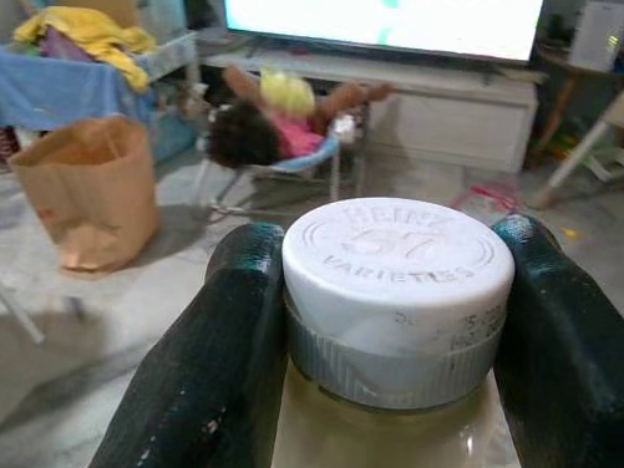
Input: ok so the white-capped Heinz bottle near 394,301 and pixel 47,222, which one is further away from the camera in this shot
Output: Pixel 47,222 is deeper.
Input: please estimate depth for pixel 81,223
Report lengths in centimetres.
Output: Somewhere near 126.2 cm.
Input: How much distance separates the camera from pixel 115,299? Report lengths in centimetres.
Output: The camera is 123.9 cm from pixel 115,299.
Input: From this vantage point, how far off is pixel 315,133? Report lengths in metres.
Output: About 1.449 m from the camera.
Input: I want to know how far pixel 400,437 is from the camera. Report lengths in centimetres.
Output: The depth is 7.5 cm.
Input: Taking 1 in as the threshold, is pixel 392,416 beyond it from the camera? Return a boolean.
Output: true
